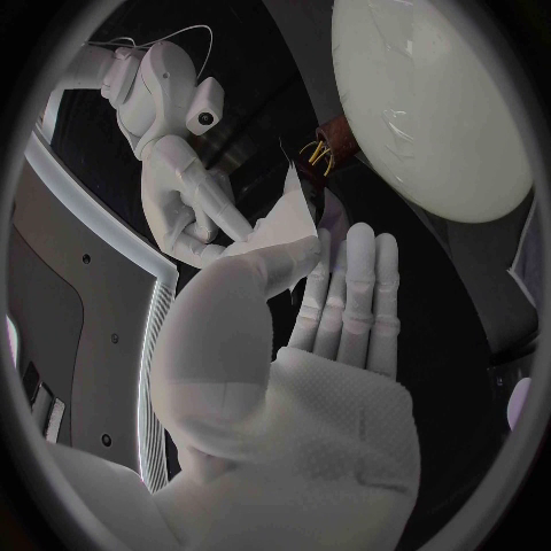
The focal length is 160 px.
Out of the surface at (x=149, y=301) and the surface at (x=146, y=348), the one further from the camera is the surface at (x=149, y=301).
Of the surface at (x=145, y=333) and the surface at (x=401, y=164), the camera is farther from the surface at (x=145, y=333).
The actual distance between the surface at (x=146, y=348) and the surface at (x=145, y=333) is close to 4.0 inches.
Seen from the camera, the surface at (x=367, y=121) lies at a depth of 2.4 inches.
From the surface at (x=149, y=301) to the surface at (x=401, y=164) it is 63.5 inches.
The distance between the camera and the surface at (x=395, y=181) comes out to 3.0 inches.
